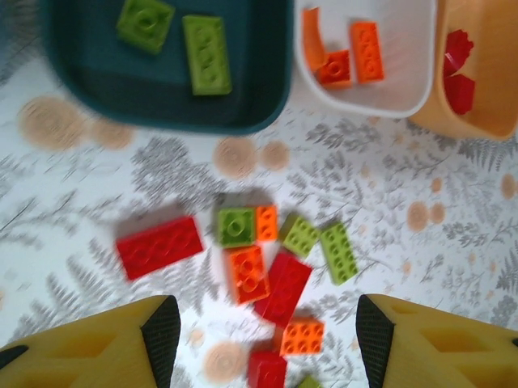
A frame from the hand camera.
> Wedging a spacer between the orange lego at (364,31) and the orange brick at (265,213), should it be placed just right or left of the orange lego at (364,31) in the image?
Left.
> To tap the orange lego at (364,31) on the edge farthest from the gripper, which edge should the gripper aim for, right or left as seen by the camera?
Right.
